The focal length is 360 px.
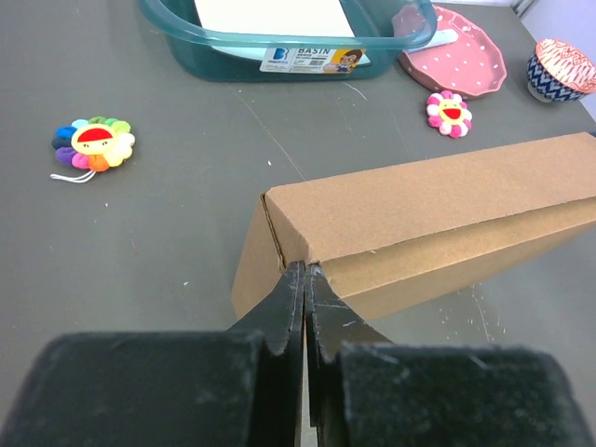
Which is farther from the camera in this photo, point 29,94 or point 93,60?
point 93,60

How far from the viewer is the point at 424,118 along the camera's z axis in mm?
503

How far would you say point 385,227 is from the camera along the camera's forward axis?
167 mm

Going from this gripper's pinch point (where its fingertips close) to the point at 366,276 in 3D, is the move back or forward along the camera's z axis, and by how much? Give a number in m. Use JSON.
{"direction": "forward", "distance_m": 0.028}

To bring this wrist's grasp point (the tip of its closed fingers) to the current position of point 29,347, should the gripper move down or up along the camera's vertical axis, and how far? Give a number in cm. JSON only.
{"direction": "down", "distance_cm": 7.5}

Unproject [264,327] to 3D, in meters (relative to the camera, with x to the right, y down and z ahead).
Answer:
(-0.009, 0.023, 0.082)

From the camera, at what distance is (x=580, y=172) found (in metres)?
0.228

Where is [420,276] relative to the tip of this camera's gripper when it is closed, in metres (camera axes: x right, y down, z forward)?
(0.062, 0.008, 0.043)

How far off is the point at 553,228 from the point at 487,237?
50 mm

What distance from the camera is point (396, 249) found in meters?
0.181

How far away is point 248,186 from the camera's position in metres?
0.385

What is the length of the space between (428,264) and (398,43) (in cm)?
33.7

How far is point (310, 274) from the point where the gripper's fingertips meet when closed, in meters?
0.021

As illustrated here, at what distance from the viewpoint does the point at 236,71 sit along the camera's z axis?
0.422 metres

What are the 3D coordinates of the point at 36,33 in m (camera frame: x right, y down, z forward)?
(-0.296, -0.213, 0.401)

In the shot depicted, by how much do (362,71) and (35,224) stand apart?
41.0 centimetres

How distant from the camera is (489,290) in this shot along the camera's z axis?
40.6 centimetres

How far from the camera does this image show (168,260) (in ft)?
1.084

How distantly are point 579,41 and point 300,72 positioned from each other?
1.925 feet

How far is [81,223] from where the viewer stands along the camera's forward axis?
325 millimetres

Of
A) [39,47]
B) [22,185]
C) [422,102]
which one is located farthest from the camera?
[422,102]

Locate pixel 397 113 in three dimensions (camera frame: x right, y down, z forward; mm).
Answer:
(128, -151, 494)

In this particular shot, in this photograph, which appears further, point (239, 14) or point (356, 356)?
point (239, 14)

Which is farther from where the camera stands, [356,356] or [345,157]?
[345,157]

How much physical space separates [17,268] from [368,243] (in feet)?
0.977

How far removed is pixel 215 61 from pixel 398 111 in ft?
0.811

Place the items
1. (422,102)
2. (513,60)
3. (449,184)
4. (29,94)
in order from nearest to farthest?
(449,184) → (29,94) → (422,102) → (513,60)
